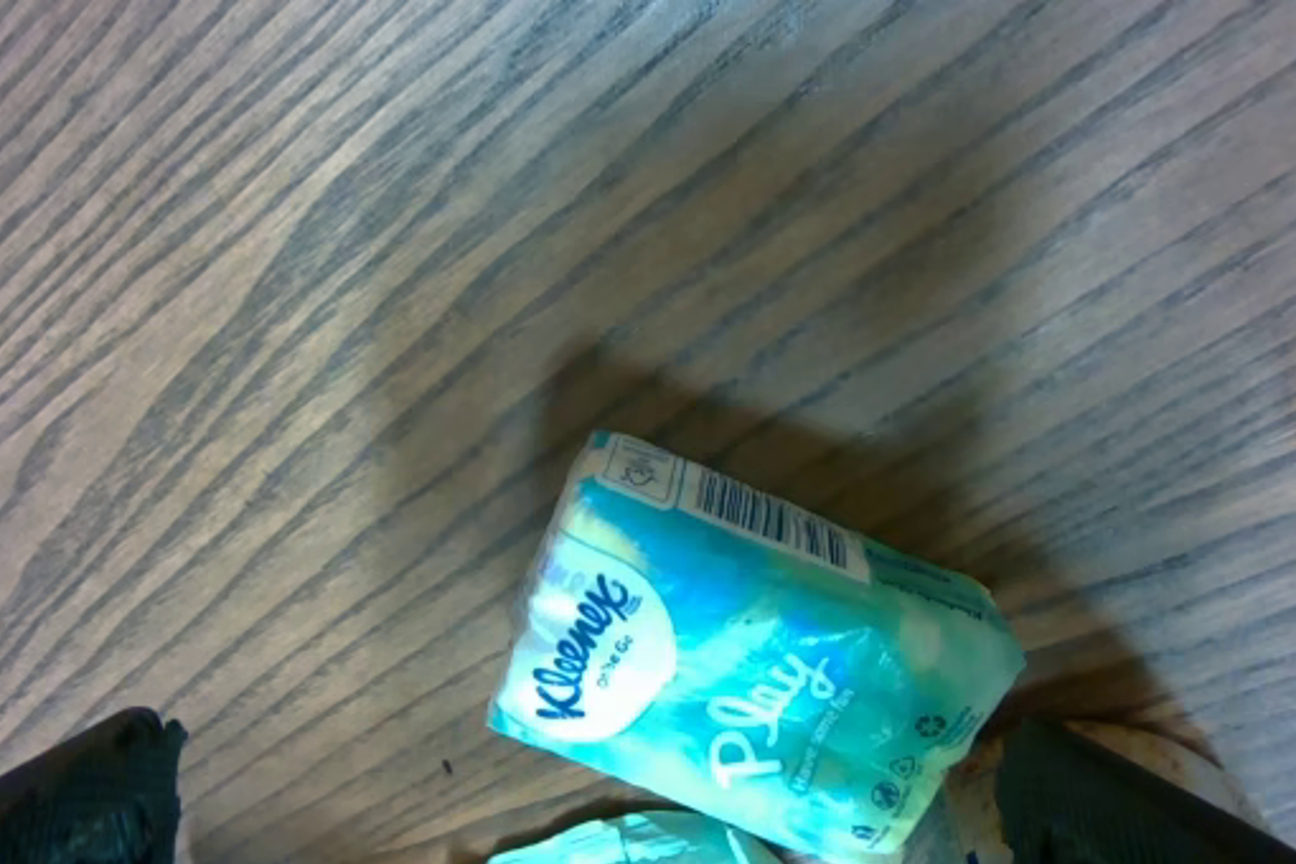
Question: What's the grasp width for the mint-green crinkled plastic packet at x=758, y=664? Tell me briefly.
Answer: My estimate is 0.073 m.

Question: How far from the camera would you say the mint-green crinkled plastic packet at x=758, y=664 is? Tell me briefly.
Answer: 0.127 m or so.

